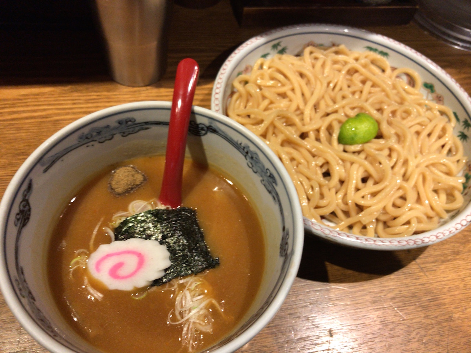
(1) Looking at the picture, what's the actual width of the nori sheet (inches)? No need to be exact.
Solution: Around 2 inches, I'd say.
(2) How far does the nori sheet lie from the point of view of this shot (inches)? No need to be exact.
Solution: About 9 inches.
